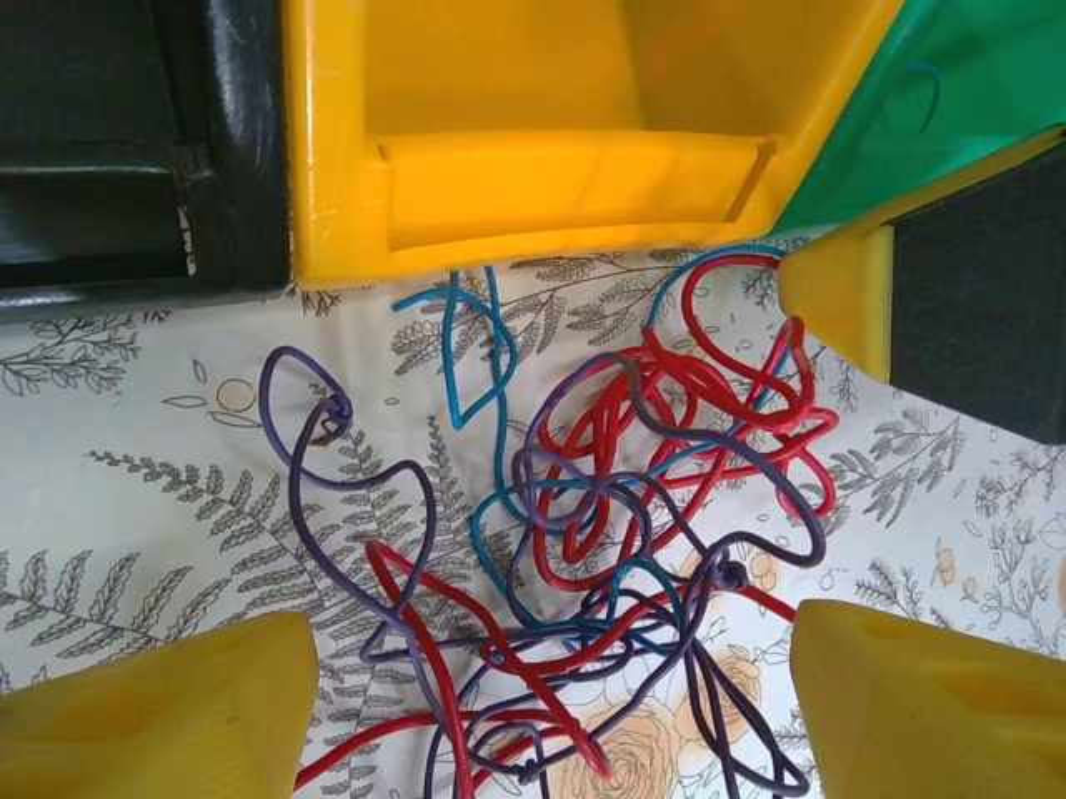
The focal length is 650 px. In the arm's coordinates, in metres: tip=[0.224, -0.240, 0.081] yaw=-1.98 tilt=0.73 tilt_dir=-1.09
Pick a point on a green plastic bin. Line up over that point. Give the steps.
Green plastic bin: at (963, 79)
Where the gripper would land: (418, 574)
Offset right in the image ≈ 0.184 m
Offset up in the image ≈ 0.155 m
Image right, in the arm's axes = (cos(yaw), sin(yaw)) = (cos(-1.98), sin(-1.98)) = (-0.398, -0.917)
Image up, in the arm's axes = (-sin(yaw), cos(yaw)) = (0.917, -0.398)
Move = offset right × image right + offset up × image up = 0.184 × (-0.398, -0.917) + 0.155 × (0.917, -0.398) = (0.069, -0.230) m
Goal = tip + move = (0.224, -0.240) + (0.069, -0.230) = (0.293, -0.470) m
Distance to move = √(0.069² + (-0.230)²) = 0.240 m
Lined up already (within 0.02 m)? 0.240 ≥ 0.02, so no
